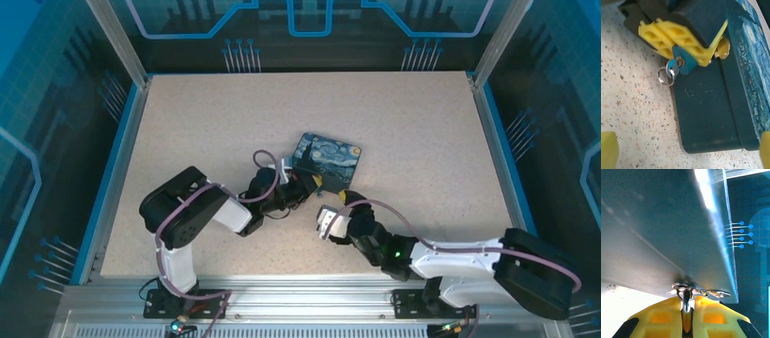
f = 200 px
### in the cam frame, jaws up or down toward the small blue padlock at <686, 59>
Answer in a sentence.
I'd say up.

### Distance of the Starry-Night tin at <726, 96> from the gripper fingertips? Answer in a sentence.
Distance is 8 centimetres.

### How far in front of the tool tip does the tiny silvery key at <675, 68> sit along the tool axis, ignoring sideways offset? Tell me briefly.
6 centimetres along the approach axis.

